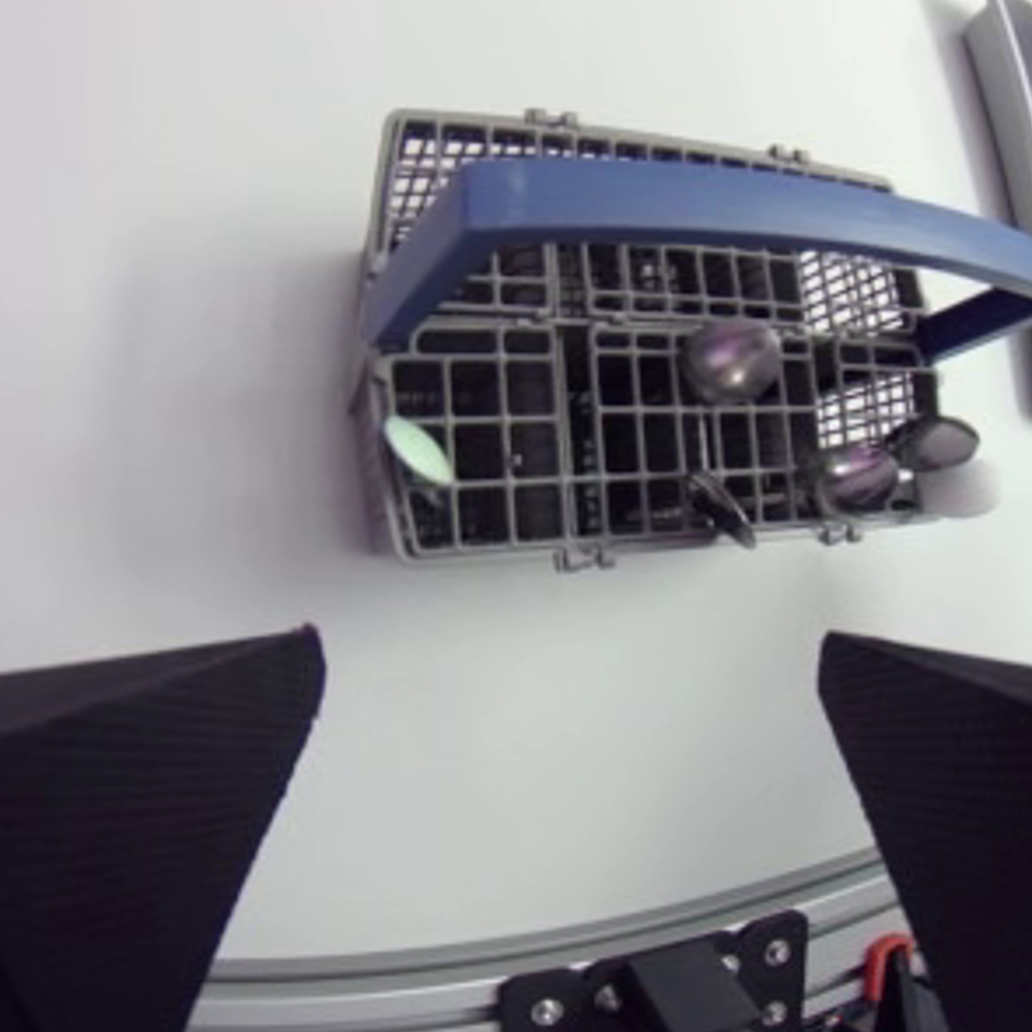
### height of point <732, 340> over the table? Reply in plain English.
Relative to the table, the height of point <732, 340> is 0.142 m.

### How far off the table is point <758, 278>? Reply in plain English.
Measured up from the table, point <758, 278> is at 0.117 m.

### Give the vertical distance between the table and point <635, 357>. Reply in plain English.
Relative to the table, the height of point <635, 357> is 0.122 m.

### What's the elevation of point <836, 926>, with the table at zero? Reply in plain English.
Measured up from the table, point <836, 926> is at 0.035 m.

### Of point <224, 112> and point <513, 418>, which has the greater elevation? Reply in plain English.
The one that's higher is point <513, 418>.

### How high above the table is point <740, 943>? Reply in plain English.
Point <740, 943> is 0.044 m above the table.

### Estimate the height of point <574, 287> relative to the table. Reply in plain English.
Relative to the table, the height of point <574, 287> is 0.119 m.

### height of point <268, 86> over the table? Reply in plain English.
Relative to the table, the height of point <268, 86> is 0.000 m.

